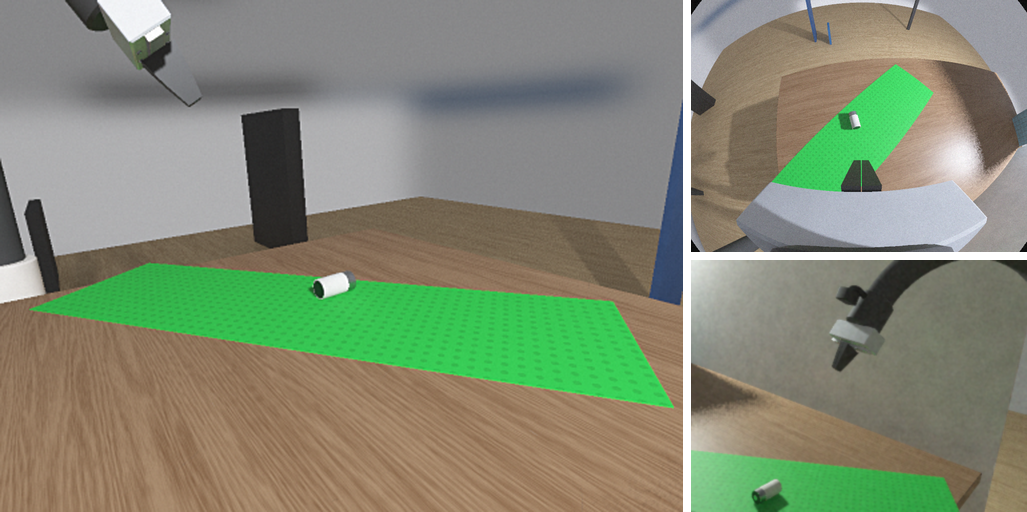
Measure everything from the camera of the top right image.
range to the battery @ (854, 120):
36.3 centimetres.
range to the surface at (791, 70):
153.0 centimetres.
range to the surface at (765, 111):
130.2 centimetres.
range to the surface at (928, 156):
36.0 centimetres.
